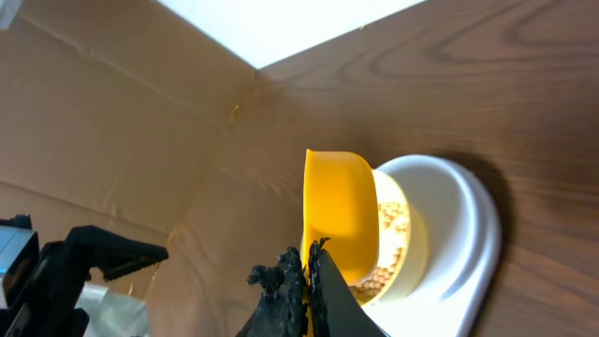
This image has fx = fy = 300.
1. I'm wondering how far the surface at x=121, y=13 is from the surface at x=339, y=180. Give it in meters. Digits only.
0.939
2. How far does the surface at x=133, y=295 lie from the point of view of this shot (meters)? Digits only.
0.926
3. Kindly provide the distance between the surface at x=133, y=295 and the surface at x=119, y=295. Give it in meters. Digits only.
0.039
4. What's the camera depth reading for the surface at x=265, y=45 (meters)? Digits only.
0.832
